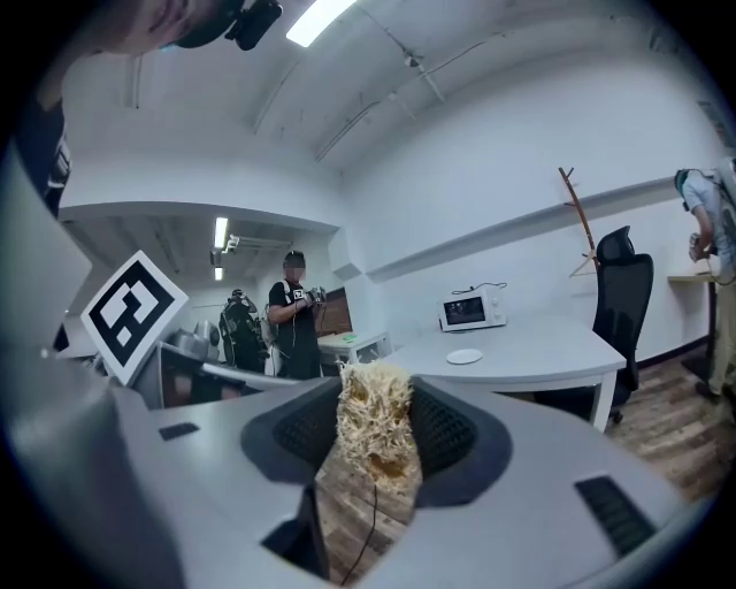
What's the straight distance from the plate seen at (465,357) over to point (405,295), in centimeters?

Around 132 centimetres

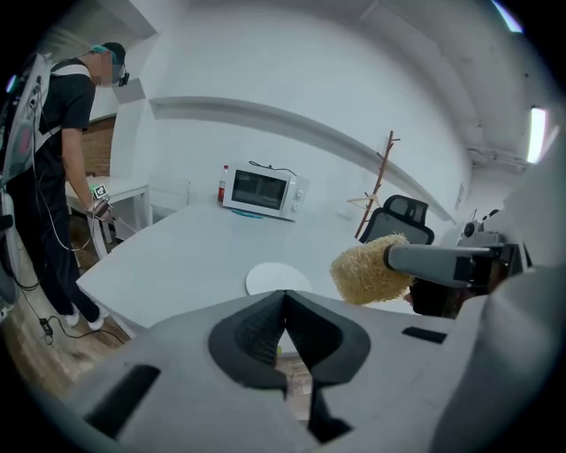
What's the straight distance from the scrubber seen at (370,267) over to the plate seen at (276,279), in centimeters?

Around 22 centimetres

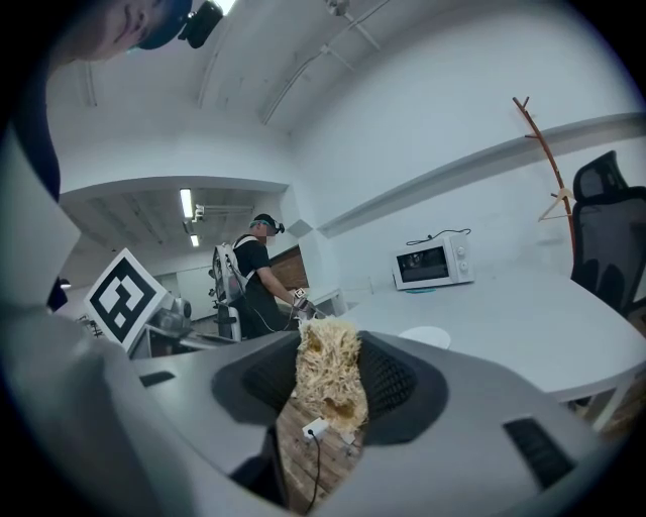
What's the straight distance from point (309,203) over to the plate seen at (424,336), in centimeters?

Around 180 centimetres

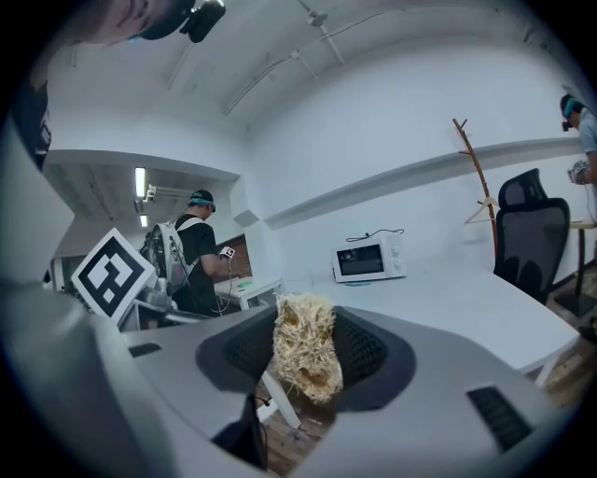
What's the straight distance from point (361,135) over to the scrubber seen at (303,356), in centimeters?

Around 144 centimetres

